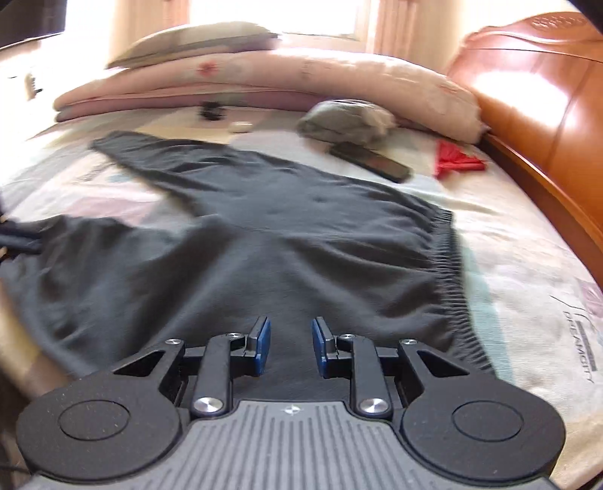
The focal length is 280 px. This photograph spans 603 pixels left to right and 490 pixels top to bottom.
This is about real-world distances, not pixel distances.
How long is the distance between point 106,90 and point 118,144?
64.5 cm

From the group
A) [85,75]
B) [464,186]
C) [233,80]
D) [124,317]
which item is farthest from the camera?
[85,75]

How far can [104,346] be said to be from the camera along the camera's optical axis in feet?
0.585

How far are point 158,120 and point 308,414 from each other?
89.7 cm

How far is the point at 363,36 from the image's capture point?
70.03 inches

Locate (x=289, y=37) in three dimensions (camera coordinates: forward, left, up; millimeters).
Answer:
(1902, 34, 1950)

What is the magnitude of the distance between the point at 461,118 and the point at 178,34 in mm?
1031

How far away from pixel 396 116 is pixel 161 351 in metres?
0.872

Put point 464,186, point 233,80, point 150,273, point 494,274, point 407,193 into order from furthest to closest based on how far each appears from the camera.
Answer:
point 233,80 → point 464,186 → point 407,193 → point 494,274 → point 150,273

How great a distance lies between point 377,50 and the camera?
1.724 m

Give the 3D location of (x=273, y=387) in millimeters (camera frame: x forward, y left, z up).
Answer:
(176, 13, -86)

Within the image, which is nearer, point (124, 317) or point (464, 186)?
point (124, 317)

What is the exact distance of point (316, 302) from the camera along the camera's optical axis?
22.7 cm

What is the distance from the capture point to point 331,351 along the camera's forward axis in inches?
3.86

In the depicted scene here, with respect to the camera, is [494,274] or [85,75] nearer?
[494,274]

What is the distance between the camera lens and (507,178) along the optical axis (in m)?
0.565

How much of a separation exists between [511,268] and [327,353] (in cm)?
32.3

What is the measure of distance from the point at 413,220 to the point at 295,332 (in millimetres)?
218

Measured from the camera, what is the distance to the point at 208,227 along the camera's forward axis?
280 millimetres

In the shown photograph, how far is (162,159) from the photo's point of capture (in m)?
0.459

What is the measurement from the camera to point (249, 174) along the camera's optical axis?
0.407m

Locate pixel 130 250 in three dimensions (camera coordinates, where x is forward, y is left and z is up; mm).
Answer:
(255, 168, 9)

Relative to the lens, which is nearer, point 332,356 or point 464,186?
point 332,356
